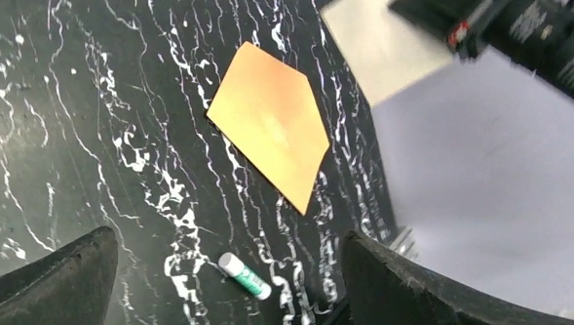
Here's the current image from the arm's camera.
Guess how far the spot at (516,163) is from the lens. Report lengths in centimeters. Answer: 76.4 cm
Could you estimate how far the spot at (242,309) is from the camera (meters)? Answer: 0.495 m
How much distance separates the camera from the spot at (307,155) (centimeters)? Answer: 63.7 cm
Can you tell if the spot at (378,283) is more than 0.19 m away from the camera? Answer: no
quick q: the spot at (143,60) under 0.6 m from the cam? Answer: yes
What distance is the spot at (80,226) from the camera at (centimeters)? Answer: 34.5 cm
